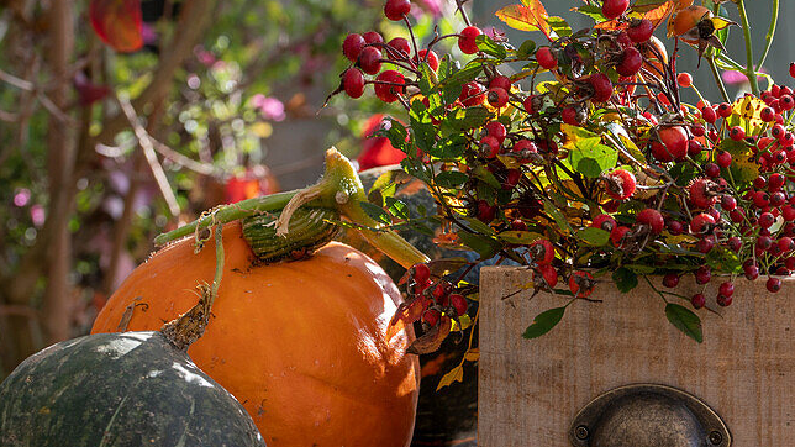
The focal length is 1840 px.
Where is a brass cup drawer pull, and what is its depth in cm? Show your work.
Location: (649, 424)
Edges: (573, 420), (726, 429)
Size in the image = sqrt((726 - 573)**2 + (429 - 420)**2) = 153 px
True size ~ 7.5 cm
Distance = focal length * true size / size in the image = 1840 * 7.5 / 153 = 90.2 cm
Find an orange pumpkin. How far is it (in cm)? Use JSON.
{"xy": [296, 361], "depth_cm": 96.1}
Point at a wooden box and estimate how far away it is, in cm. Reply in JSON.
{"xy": [731, 373], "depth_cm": 89.5}
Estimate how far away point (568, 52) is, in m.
0.856
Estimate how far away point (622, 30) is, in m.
0.867
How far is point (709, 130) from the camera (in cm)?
89.8
